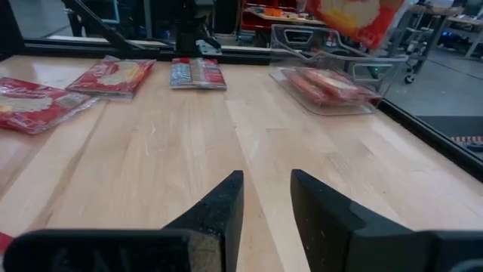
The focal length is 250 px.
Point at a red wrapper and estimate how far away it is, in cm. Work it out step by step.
Location: (197, 74)
Endpoints: (171, 73), (221, 73)
Size in pixels = 221 - 171 = 50 px
True size ~ 10.0 cm
Depth = focal length * true size / size in pixels = 250 * 10.0 / 50 = 50.0 cm
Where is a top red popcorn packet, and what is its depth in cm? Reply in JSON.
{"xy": [359, 18], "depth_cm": 37.4}
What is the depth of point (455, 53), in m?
4.997
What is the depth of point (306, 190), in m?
0.085
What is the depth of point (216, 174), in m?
0.270
